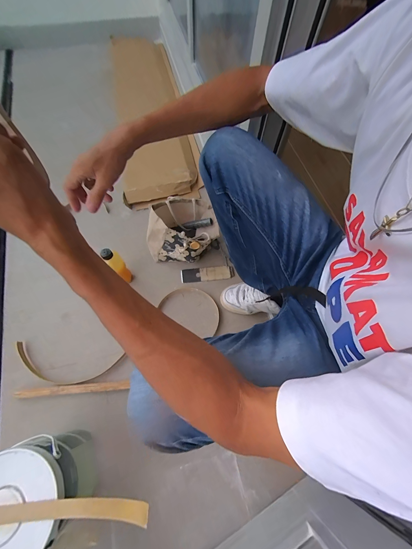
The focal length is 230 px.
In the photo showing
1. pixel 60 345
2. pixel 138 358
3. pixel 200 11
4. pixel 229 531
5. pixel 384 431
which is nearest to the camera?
pixel 384 431

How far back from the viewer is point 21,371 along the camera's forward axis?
626 millimetres

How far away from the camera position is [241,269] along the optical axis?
0.587 meters

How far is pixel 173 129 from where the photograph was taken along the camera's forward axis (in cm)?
37.1

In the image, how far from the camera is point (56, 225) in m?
0.184

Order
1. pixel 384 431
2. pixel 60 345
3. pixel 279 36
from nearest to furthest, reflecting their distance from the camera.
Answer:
pixel 384 431 < pixel 279 36 < pixel 60 345

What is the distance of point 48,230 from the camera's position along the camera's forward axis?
179 millimetres

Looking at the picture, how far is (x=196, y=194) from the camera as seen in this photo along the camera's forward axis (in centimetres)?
96.8

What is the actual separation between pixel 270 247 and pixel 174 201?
39.4 centimetres

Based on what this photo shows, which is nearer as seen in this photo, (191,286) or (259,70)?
(259,70)

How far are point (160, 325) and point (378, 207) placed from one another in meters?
0.233

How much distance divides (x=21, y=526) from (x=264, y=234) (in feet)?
2.071

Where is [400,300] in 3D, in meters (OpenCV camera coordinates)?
(0.148, 0.020, 0.173)

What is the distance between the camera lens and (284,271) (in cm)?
47.0

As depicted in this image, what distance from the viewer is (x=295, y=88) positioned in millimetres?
311

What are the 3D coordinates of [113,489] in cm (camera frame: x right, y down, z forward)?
(-22.0, 51.2, 53.7)

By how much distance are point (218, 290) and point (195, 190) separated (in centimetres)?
47.3

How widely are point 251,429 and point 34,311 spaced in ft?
2.653

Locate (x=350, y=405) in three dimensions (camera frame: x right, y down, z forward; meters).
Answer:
(0.092, 0.084, 0.145)

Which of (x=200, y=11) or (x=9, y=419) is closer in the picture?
(x=9, y=419)

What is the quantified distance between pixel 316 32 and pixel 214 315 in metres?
0.662

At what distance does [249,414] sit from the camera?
0.657 ft

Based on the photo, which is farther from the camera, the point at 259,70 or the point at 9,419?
the point at 9,419
